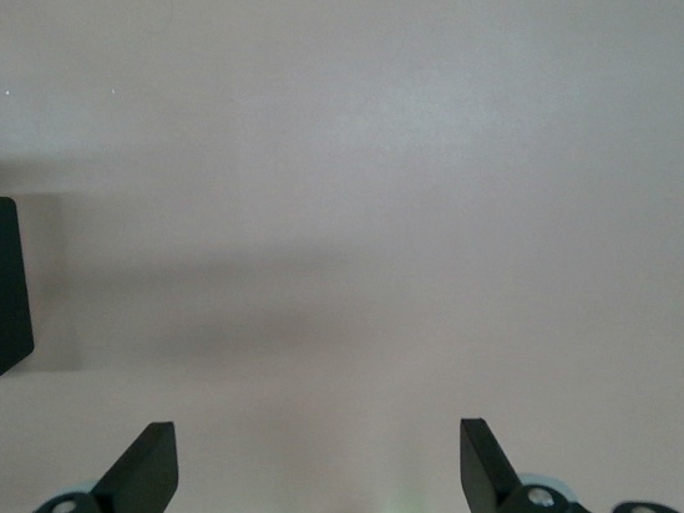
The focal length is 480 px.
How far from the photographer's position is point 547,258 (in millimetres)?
657

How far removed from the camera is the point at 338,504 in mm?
727

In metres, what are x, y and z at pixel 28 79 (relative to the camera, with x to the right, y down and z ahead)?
(-0.412, -0.233, 0.632)

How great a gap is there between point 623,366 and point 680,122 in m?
0.343

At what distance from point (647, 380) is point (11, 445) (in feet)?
3.080

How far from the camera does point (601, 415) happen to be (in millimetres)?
693

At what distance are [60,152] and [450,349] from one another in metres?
0.598

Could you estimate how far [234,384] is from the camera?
2.291ft

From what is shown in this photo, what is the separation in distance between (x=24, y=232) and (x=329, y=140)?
43.9 cm

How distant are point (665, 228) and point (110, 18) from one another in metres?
0.788

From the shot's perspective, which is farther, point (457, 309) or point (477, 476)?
point (457, 309)

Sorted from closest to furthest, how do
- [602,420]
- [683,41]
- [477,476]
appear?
[477,476] → [683,41] → [602,420]

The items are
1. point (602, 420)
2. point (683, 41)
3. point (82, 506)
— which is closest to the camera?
point (82, 506)

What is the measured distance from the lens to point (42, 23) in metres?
0.620

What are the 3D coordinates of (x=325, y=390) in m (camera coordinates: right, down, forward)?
(-0.023, 0.193, 0.697)

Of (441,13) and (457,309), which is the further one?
(457,309)

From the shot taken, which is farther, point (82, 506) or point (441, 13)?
point (441, 13)

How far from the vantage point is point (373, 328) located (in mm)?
679

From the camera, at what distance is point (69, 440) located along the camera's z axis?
71.9 cm

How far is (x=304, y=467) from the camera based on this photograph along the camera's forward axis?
0.718 metres

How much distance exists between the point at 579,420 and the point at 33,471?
818 millimetres

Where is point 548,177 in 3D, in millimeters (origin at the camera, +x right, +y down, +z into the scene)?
(277, -106, 638)

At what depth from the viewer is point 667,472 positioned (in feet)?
2.318
